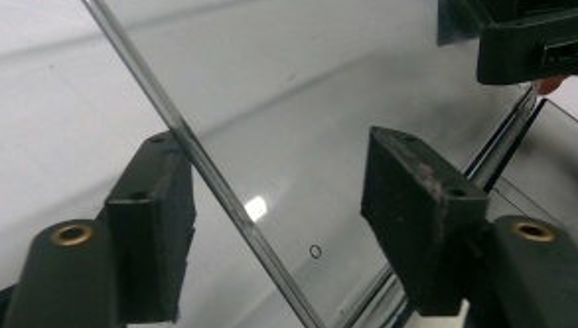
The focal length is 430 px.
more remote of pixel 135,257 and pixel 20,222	pixel 20,222
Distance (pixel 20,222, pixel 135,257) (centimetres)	7.5
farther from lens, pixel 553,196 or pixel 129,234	pixel 553,196
